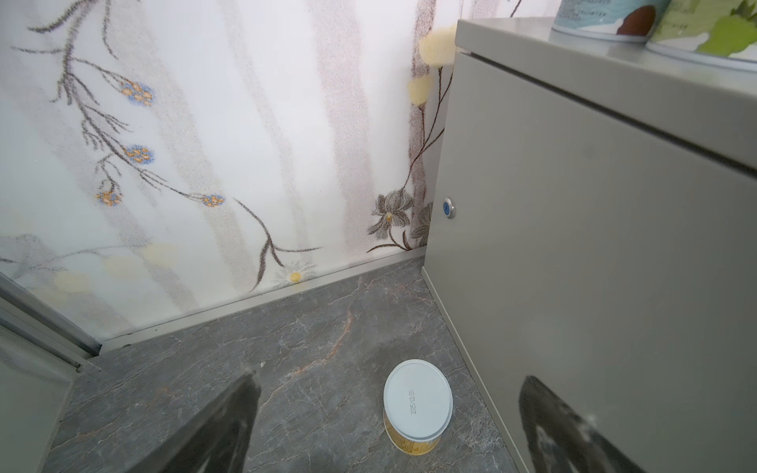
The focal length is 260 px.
[request] The yellow can at [416, 388], left or right of the fingertips, and how much? I need it in cm.
[reply] 3.5 right
[request] What forward advance puts the fingertips level with the yellow can at [416, 388]? I need it in cm.
[reply] 13.0
